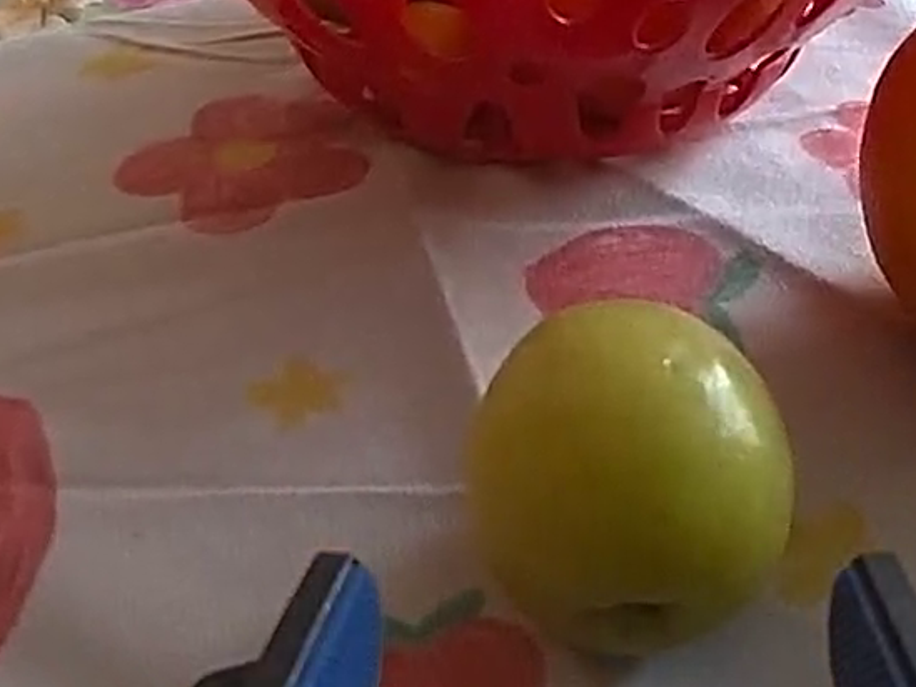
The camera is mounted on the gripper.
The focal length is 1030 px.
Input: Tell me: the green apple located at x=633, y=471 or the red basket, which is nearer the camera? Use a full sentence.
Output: In the depth comparison of the green apple located at x=633, y=471 and the red basket, the closer one is the green apple.
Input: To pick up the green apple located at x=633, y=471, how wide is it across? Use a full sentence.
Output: From the image, the width of the green apple located at x=633, y=471 is estimated at 4.7 cm.
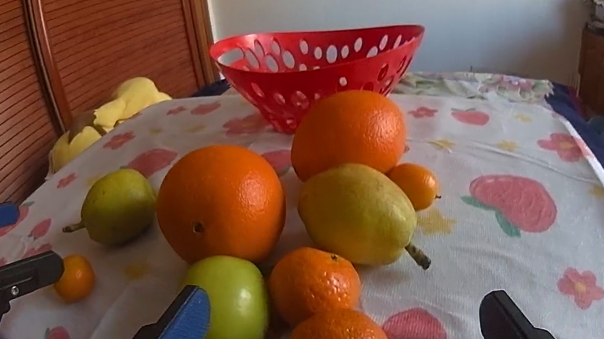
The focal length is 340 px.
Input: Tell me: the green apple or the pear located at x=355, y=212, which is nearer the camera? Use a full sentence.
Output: In the depth comparison of the green apple and the pear located at x=355, y=212, the closer one is the green apple.
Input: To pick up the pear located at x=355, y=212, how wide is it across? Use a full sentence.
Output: From the image, the width of the pear located at x=355, y=212 is estimated at 6.8 cm.
